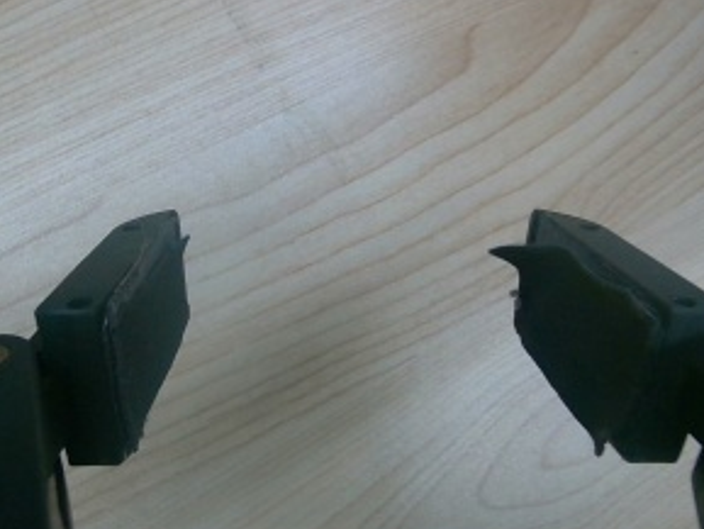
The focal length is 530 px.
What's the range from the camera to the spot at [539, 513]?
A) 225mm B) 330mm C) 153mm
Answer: C)
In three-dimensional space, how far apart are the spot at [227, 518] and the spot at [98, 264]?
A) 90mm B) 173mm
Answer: A)
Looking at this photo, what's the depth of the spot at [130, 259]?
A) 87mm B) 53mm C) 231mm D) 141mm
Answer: A)
